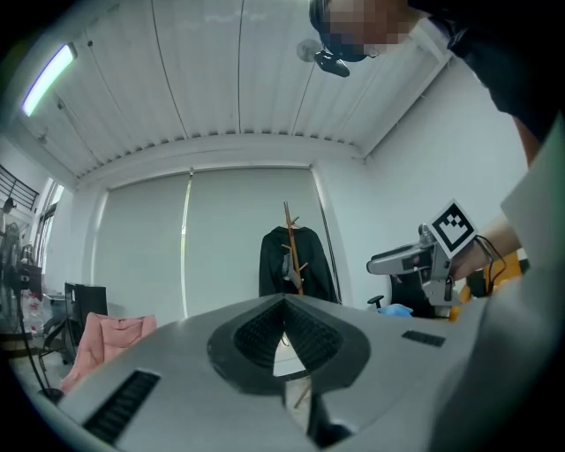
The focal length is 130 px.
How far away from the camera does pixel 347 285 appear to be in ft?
4.47

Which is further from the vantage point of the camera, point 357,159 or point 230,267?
point 357,159

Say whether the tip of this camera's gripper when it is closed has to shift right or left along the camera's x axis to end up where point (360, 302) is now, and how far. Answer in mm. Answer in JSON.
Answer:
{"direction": "right", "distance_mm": 866}

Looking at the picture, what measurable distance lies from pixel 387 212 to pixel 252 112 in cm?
239.1

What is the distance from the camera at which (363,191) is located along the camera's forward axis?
1.79 m

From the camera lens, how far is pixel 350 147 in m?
1.95

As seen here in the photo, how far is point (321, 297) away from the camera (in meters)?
0.96

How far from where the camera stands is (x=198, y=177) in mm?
1612

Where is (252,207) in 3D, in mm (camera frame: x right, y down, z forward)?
(-362, -246, 1611)

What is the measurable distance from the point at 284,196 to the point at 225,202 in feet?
2.51

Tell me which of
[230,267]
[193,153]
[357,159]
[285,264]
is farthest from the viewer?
[357,159]

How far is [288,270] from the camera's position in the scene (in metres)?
0.97

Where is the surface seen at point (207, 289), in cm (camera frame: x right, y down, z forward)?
(-78.1, 64.7, 120.4)

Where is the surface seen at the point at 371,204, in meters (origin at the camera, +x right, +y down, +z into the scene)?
(1.307, -0.333, 1.737)

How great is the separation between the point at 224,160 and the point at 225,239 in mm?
1107

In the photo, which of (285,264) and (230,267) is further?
(230,267)

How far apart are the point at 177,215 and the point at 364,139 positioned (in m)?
3.08

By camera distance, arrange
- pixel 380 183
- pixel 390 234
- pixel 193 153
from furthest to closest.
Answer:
pixel 380 183
pixel 390 234
pixel 193 153

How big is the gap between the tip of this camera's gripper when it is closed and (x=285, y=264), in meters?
0.91

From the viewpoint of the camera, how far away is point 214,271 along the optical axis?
50.38 inches

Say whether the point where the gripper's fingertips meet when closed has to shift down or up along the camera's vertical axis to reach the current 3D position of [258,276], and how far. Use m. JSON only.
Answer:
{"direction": "down", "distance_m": 0.476}

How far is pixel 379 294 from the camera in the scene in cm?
131.7

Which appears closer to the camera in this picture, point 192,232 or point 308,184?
point 192,232

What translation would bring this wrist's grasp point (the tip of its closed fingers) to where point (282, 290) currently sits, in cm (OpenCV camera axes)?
(-0.3, 43.0, 83.9)

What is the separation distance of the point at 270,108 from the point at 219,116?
65.3 cm

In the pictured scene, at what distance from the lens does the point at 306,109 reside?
4.528ft

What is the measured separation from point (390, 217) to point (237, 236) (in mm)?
2196
